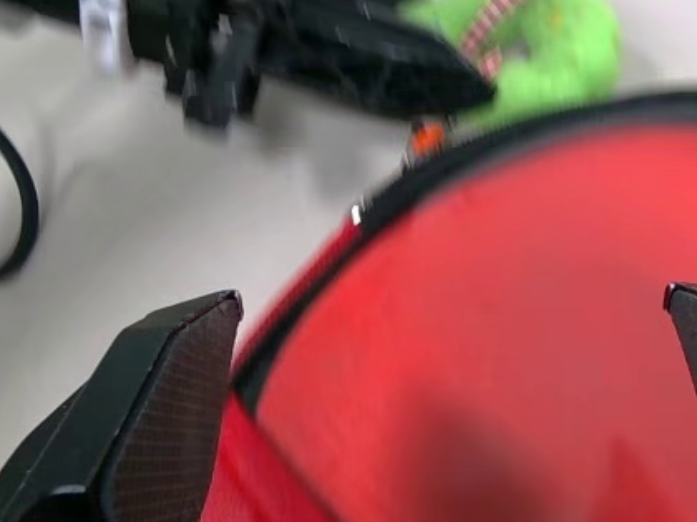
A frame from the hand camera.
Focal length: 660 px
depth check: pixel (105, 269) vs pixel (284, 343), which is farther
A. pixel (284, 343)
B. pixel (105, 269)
B. pixel (105, 269)

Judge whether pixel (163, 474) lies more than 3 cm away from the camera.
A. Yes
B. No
A. Yes

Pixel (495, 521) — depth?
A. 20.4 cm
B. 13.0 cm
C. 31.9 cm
B. 13.0 cm

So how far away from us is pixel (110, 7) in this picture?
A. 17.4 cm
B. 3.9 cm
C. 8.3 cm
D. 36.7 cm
A. 17.4 cm

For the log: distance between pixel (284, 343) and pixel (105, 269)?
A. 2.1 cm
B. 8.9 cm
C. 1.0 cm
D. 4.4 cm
B. 8.9 cm

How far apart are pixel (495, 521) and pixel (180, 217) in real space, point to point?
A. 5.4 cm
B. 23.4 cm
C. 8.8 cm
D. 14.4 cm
D. 14.4 cm

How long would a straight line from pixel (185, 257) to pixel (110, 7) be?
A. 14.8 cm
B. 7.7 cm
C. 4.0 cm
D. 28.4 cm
B. 7.7 cm

